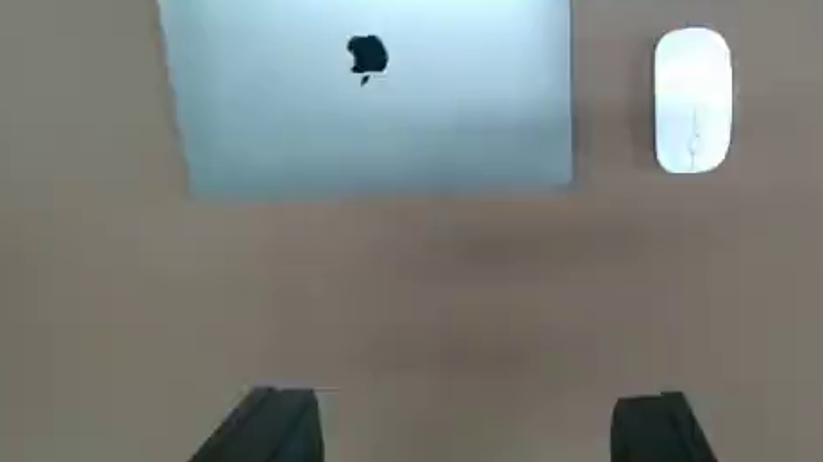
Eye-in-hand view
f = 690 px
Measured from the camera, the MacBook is 52.0 centimetres away.
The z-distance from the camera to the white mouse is 52.6 centimetres.
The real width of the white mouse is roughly 6.1 centimetres.
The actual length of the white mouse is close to 11.2 centimetres.
